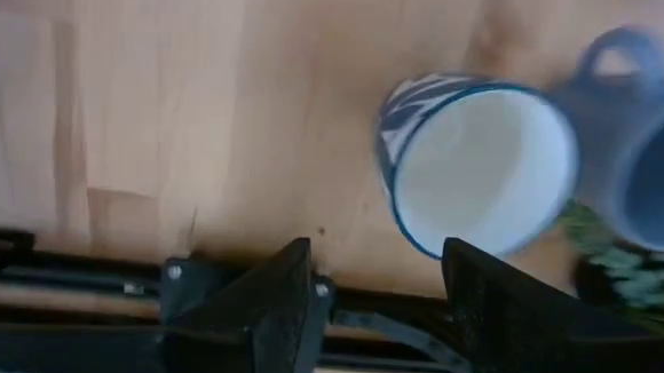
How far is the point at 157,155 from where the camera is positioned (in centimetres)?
25.0

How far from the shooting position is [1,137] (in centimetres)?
23.7

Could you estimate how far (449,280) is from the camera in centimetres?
9.9

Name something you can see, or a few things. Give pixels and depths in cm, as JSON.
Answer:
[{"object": "lavender mug", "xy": [647, 149], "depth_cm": 18.3}]

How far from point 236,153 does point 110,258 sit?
12.8 centimetres

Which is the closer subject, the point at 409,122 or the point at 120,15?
the point at 409,122

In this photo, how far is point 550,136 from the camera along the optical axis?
0.523ft

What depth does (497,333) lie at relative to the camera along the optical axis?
7.4cm

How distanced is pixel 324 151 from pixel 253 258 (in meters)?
0.102

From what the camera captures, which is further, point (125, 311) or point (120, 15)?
point (125, 311)

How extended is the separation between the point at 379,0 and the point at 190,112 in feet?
0.454

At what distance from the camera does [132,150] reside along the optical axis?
0.248m

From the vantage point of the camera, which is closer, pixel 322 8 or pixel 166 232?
pixel 322 8

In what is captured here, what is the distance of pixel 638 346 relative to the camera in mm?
43

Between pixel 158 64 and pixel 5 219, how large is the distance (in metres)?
0.157

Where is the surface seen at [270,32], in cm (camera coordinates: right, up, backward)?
(-3.8, 9.5, -22.8)

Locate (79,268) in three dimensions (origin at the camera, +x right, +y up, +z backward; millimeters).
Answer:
(-181, -59, -267)

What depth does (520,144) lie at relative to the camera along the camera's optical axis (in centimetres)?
16.3
